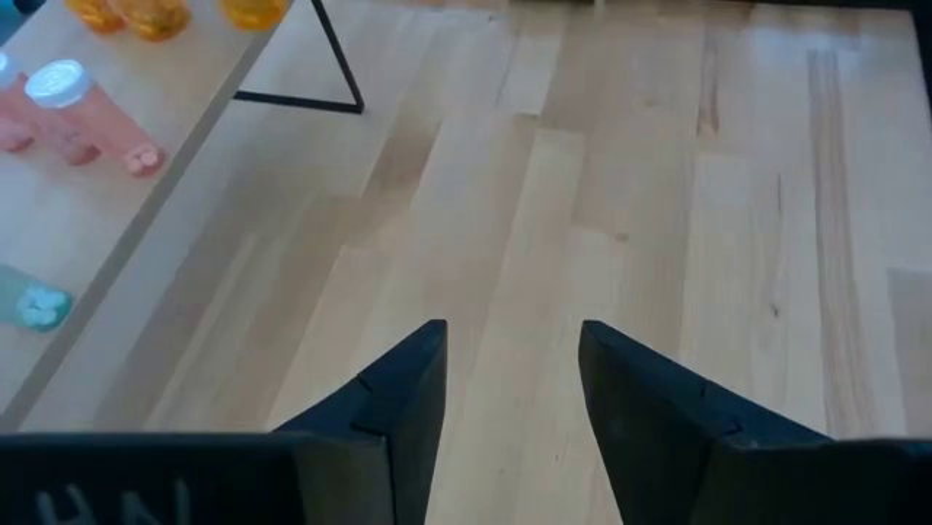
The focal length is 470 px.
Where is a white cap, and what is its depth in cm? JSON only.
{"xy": [60, 85], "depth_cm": 22.0}
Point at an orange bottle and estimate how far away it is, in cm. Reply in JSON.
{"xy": [153, 28], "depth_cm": 32.1}
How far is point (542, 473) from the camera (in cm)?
31.3
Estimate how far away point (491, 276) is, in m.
0.382
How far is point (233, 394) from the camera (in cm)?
36.1
